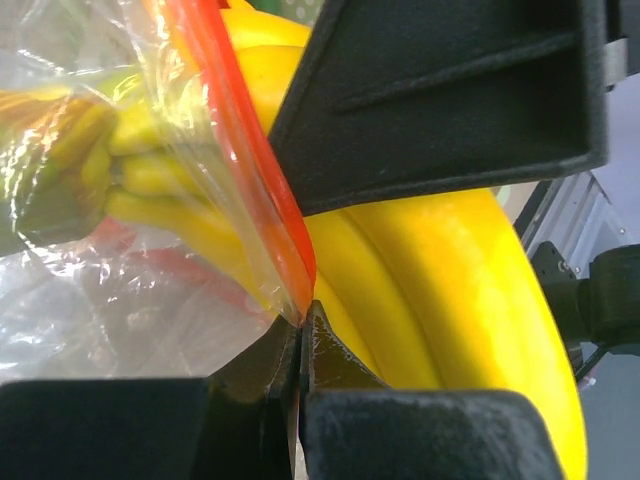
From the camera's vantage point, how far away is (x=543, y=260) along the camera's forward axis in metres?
0.465

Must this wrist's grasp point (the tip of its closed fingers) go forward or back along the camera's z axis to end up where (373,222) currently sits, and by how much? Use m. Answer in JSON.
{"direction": "back", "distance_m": 0.037}

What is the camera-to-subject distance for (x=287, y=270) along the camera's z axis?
0.110 metres

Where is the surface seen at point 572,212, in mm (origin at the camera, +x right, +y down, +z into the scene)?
(346, -43, 539)

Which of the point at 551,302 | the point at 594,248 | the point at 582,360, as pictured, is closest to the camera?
the point at 551,302

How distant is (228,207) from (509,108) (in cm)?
7.4

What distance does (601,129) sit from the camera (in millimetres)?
68

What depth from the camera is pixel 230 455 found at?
4.3cm

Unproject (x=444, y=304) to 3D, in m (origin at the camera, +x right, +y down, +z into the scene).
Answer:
(0.032, 0.017, 0.106)

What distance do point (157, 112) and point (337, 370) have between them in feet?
0.282

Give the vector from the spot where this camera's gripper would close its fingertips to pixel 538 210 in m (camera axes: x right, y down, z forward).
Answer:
(0.287, -0.068, 0.357)

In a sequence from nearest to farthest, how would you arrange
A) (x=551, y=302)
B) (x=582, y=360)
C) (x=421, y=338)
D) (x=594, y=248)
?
(x=421, y=338), (x=551, y=302), (x=582, y=360), (x=594, y=248)

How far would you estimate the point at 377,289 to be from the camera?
0.118 metres

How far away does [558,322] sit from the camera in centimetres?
38.5

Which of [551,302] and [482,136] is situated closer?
[482,136]

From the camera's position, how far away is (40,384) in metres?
0.033

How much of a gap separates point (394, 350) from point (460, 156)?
0.064 m

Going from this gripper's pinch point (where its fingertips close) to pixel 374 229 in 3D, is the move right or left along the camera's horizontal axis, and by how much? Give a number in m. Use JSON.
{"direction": "right", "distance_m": 0.022}

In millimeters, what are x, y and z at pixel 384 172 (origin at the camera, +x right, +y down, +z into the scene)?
(14, -17, 95)

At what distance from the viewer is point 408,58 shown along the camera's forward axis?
0.080 m

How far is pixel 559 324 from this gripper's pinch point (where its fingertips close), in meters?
0.343

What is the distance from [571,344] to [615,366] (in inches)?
5.82

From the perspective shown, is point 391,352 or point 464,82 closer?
point 464,82

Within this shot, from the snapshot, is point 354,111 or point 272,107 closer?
point 354,111

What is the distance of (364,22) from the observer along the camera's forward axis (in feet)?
0.261

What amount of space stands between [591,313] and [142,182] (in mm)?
391

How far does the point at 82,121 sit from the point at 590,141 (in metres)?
0.135
